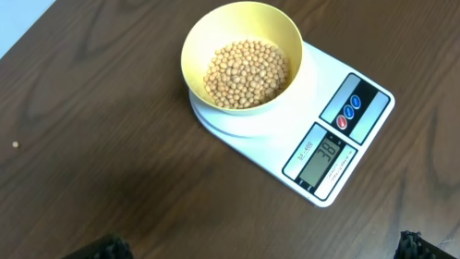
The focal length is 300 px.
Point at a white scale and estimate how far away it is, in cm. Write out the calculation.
Position in the image: (306, 140)
Endpoints: (252, 161), (324, 52)
Apparent span = √((324 − 252)² + (161 − 52)²) = 131 px
Real span ≈ 15.1 cm
Depth = focal length × real span / apparent span = 300 × 15.1 / 131 = 34.6 cm
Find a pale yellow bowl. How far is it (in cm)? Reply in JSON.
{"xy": [240, 21], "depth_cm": 31.8}
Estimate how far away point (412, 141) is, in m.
0.330
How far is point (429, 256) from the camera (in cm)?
8.4
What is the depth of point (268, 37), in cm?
32.7
